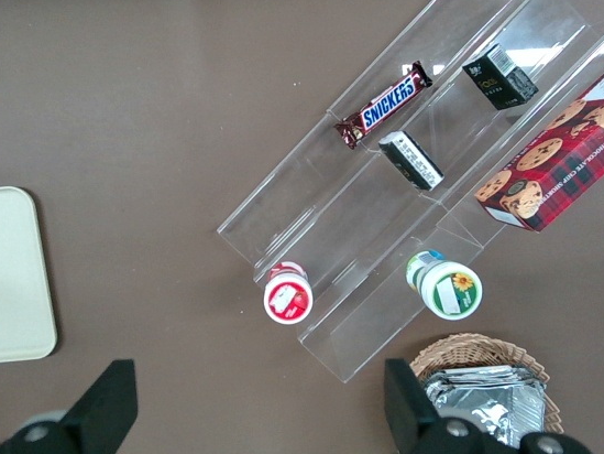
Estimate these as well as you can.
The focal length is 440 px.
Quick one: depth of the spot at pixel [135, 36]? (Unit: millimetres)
567mm.
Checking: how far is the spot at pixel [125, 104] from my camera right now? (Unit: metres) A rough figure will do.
0.58m.
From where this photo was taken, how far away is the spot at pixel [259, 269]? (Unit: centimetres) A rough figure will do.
60cm.
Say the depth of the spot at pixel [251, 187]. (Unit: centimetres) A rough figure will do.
60cm.
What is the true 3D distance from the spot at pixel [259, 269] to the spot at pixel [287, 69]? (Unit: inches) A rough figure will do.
11in.
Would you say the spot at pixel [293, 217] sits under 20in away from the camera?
No.
